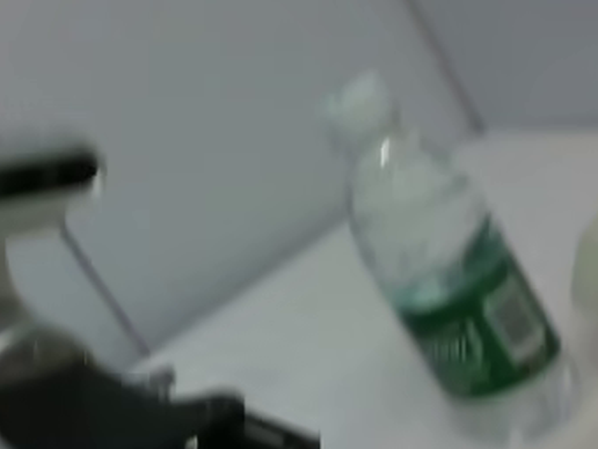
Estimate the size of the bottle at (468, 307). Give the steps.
True span ≈ 17.7 cm
Edges: (344, 92), (541, 434)
Apparent span = √((541 − 344)² + (434 − 92)²) = 395 px
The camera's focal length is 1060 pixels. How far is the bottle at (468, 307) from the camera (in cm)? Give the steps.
Distance from the camera = focal length × true span / apparent span = 1060 × 17.7 / 395 = 47.5 cm
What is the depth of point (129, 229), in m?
0.894
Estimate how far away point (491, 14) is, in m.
0.817
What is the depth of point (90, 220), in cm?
88.5
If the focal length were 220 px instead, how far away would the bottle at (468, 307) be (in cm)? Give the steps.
Distance from the camera = focal length × true span / apparent span = 220 × 17.7 / 395 = 9.9 cm
